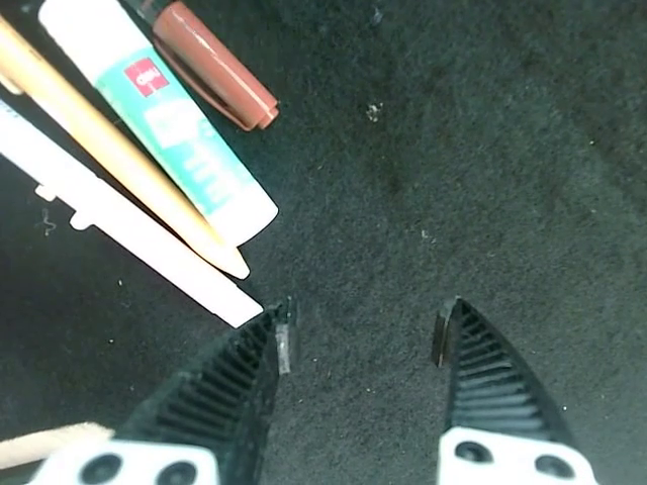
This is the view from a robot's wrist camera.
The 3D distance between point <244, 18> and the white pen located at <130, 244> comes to 3.6 inches.
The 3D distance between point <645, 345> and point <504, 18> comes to 6.4 inches.
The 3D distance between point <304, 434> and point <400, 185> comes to 4.7 inches.
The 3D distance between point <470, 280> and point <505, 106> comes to 2.8 inches.
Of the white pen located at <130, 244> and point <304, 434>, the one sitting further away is point <304, 434>.
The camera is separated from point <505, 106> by 7.1 inches.
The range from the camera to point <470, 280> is 7.7 inches.
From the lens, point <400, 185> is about 7.2 inches away.
